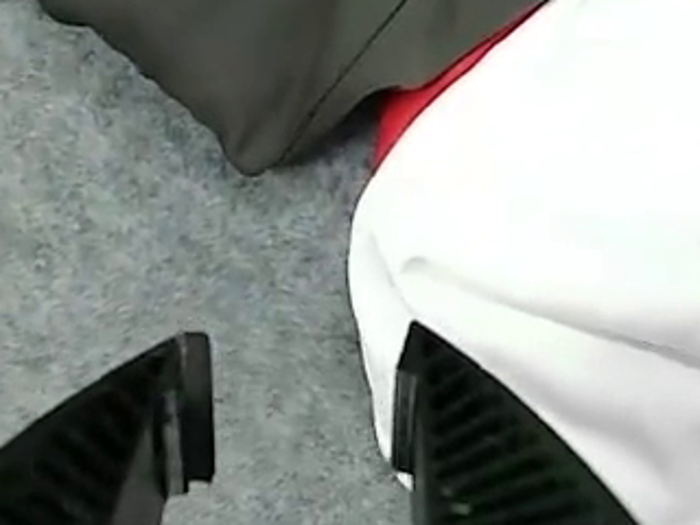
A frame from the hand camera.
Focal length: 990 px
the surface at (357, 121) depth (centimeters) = 24.0
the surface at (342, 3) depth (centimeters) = 21.1
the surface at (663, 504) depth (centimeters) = 20.6
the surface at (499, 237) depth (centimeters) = 19.8
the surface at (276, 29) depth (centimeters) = 21.3
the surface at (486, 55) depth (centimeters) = 21.6
